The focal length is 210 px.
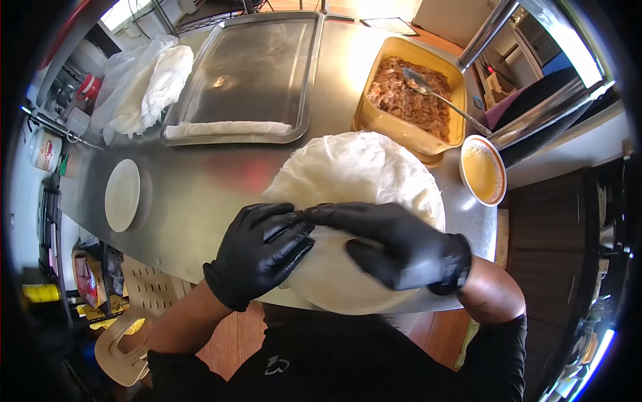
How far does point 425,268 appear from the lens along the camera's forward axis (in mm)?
164

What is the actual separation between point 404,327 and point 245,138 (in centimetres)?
57.5

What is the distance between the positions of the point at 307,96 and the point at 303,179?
143mm

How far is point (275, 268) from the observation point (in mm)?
210

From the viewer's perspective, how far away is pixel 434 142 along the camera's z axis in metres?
0.24

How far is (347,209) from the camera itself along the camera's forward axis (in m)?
0.19

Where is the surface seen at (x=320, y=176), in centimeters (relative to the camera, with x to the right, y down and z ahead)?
(-0.3, -3.5, 26.8)

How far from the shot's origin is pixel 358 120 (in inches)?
11.79

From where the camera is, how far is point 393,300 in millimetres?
255

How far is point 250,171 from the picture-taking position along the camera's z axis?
0.43 m

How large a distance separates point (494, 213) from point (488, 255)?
0.08 metres

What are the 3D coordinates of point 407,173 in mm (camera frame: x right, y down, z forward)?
(117, -41, 265)

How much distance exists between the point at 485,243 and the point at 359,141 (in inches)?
11.78

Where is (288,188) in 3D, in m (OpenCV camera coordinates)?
(-0.044, -0.019, 0.263)

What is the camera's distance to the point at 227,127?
0.28 metres

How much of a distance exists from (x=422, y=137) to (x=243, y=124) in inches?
10.42

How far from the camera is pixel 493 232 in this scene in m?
0.29

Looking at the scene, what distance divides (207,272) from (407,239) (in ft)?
0.72
